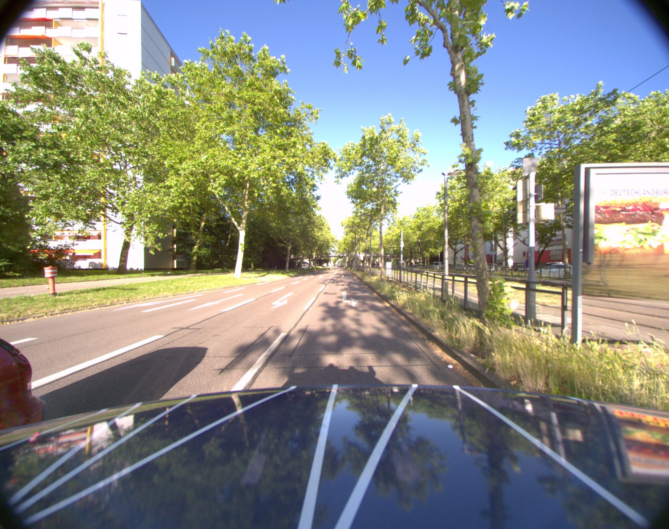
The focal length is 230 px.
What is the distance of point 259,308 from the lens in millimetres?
9834

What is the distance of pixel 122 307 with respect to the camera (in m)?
10.3

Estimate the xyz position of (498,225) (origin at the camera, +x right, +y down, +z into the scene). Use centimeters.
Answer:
(289, -73, 418)

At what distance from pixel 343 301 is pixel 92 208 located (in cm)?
2079

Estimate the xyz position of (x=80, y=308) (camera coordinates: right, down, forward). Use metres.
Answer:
(-10.01, 1.59, 9.20)

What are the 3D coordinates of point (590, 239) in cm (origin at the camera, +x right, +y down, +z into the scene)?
(343, -37, 317)

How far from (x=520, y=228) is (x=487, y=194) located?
241 centimetres

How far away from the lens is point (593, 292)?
10.4ft

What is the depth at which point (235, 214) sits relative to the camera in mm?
27019

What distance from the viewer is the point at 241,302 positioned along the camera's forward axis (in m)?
11.1

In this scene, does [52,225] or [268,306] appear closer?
[268,306]

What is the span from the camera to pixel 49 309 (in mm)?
8535

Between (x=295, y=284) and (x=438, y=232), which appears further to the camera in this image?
(x=438, y=232)

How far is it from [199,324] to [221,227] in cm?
3610

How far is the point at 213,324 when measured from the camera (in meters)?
7.20

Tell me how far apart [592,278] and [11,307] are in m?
15.8

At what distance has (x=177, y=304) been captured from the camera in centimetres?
1092

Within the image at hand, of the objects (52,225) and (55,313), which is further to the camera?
(52,225)

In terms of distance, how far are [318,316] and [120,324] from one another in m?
6.20

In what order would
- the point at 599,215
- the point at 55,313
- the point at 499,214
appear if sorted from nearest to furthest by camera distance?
1. the point at 599,215
2. the point at 499,214
3. the point at 55,313

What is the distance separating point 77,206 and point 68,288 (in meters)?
5.39

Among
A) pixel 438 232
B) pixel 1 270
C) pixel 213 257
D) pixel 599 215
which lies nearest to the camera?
pixel 599 215

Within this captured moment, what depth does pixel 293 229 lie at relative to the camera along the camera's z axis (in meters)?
42.5
